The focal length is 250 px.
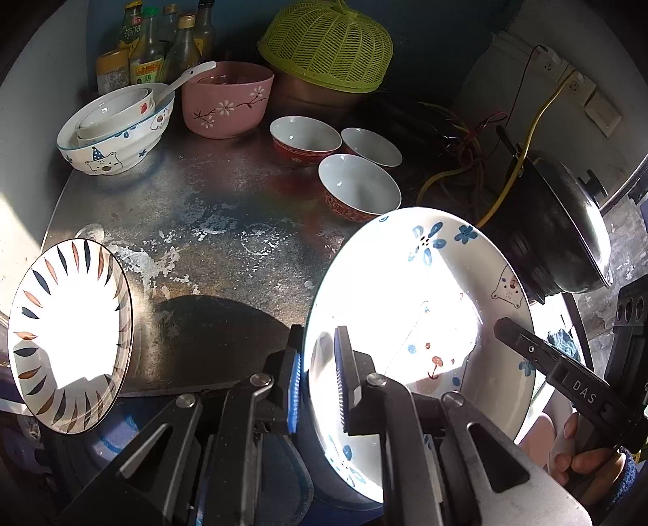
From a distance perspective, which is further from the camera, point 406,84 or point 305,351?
point 406,84

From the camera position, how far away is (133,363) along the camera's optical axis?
169mm

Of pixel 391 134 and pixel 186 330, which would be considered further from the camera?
pixel 391 134

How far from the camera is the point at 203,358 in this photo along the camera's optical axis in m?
0.196

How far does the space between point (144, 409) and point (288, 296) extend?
18.9 cm

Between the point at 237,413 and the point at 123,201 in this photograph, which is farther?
the point at 123,201

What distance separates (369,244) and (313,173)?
0.265m

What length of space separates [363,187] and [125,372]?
0.358 metres

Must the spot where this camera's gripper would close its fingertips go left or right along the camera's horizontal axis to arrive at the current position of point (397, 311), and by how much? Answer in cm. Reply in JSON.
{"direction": "right", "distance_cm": 4.6}

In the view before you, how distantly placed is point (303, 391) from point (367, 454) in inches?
2.44

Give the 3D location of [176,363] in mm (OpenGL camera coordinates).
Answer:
(-134, -86, -186)

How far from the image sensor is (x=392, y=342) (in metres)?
0.141

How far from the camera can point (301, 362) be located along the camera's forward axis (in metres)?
0.094

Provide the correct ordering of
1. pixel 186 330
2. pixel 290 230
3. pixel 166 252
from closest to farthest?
pixel 186 330
pixel 166 252
pixel 290 230

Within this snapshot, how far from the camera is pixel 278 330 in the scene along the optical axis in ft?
0.759

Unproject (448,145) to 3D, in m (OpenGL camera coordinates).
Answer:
(0.227, 0.225, -0.372)

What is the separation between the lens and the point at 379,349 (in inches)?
5.39

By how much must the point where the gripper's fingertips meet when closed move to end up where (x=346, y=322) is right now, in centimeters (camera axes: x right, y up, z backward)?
(1.3, 0.5, -0.3)

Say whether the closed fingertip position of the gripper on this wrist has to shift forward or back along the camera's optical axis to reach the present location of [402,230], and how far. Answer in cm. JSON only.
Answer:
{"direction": "forward", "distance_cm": 2.0}

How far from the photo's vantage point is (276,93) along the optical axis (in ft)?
1.157

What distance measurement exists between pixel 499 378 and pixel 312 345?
15.7 cm

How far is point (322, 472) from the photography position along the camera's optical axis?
0.173 m

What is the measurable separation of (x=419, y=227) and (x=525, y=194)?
10.84 inches

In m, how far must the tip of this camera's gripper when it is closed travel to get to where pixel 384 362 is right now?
0.041

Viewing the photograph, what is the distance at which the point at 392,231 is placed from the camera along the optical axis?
0.145m

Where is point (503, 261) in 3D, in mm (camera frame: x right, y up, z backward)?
(140, 5, -157)

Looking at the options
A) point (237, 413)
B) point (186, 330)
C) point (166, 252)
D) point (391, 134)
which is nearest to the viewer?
point (237, 413)
